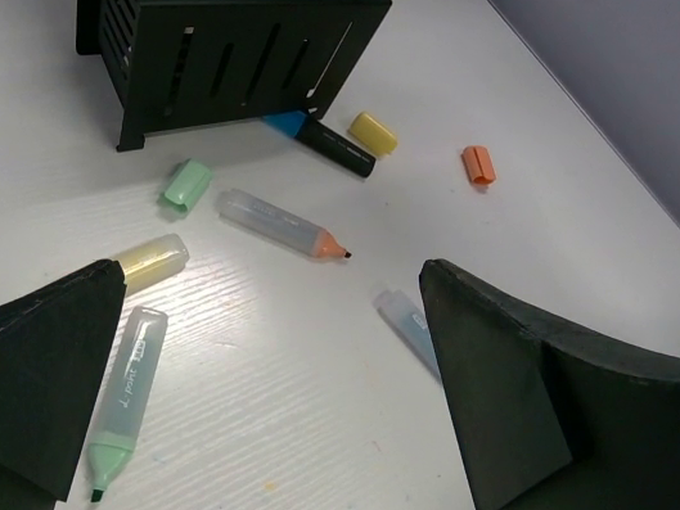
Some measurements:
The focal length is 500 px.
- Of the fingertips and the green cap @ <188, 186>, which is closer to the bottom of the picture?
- The fingertips are nearer the bottom of the picture than the green cap @ <188, 186>.
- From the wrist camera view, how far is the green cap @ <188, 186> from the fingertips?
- About 214 millimeters from the green cap @ <188, 186>.
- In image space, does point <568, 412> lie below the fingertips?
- Yes.
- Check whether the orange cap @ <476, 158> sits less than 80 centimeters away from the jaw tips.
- Yes.
